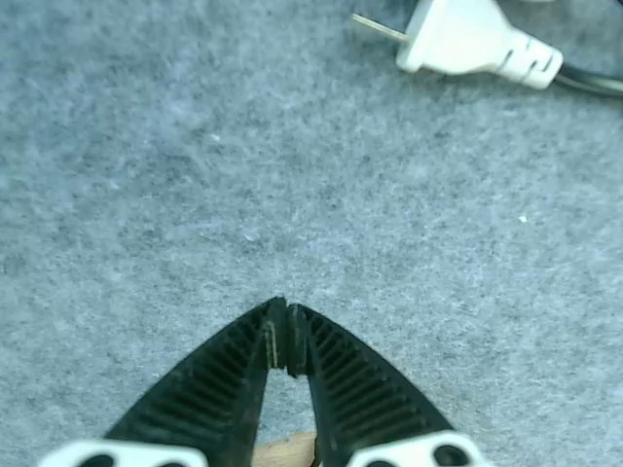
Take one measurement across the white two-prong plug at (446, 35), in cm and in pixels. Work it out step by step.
Physical span ≈ 4.8 cm
Edges: (364, 24), (557, 50)
Span in pixels = √((557 − 364)² + (50 − 24)²) = 195 px
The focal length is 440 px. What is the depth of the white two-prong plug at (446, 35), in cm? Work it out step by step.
Depth = focal length × physical span ÷ span in pixels = 440 × 4.8 ÷ 195 = 10.8 cm
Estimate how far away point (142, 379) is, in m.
0.168
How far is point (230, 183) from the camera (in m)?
0.130
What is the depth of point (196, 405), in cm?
8.6
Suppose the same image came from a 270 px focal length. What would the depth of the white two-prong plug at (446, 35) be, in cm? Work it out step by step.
Depth = focal length × physical span ÷ span in pixels = 270 × 4.8 ÷ 195 = 6.6 cm
